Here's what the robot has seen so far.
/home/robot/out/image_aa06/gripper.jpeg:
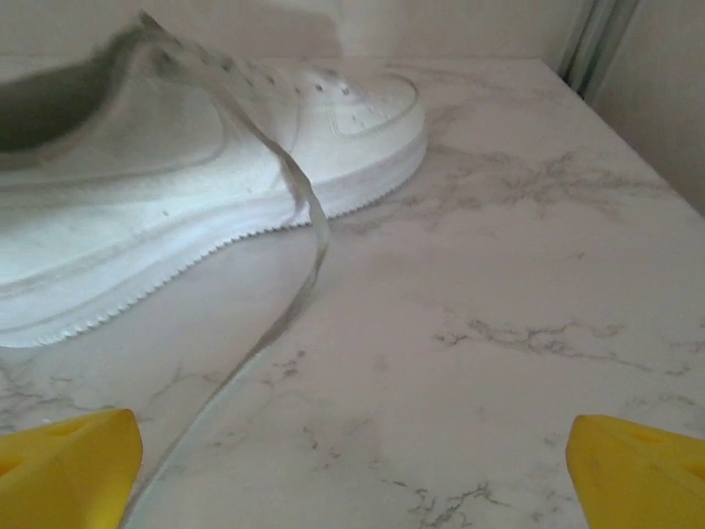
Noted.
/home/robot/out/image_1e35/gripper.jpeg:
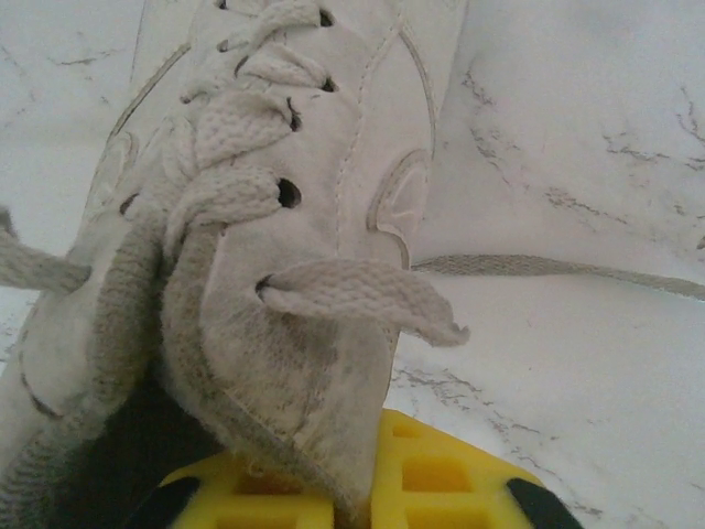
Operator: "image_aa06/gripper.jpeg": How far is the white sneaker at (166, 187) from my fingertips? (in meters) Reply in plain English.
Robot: The straight-line distance between the gripper tips and the white sneaker at (166, 187) is 0.140 metres.
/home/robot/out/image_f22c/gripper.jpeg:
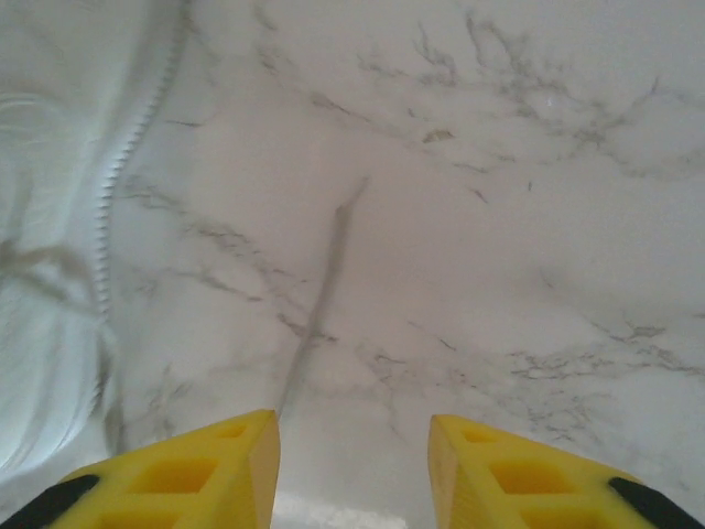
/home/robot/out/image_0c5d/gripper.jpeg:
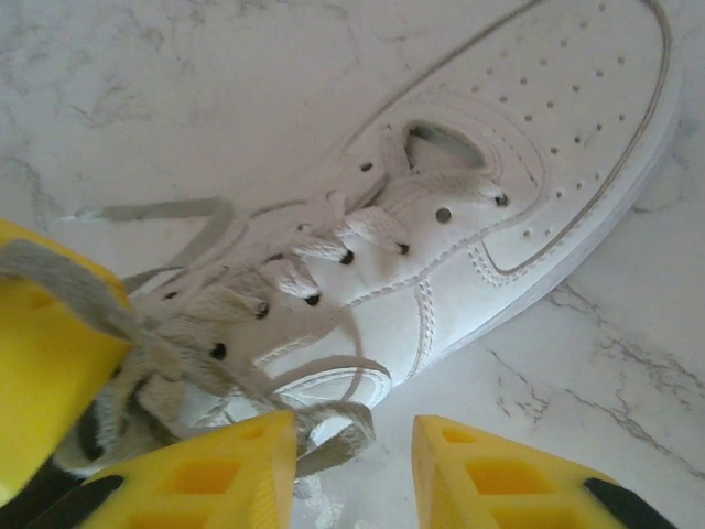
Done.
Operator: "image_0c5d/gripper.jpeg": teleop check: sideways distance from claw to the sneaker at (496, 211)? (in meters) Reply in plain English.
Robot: Taken left-right from the claw, the sneaker at (496, 211) is located 0.034 metres to the right.
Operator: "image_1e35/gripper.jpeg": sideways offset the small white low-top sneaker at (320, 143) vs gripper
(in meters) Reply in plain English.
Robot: The horizontal offset in the image from the tool tip to the small white low-top sneaker at (320, 143) is 0.006 metres to the left.
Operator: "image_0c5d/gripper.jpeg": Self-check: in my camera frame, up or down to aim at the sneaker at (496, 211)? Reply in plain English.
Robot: As shown by the wrist cam, the gripper reaches the sneaker at (496, 211) in aim by moving up.
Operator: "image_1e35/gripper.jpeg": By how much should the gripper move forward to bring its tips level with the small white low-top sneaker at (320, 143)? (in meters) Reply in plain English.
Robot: Ignoring sideways offset, the small white low-top sneaker at (320, 143) is ahead of the fingertips along the gripper's axis by 0.005 metres.
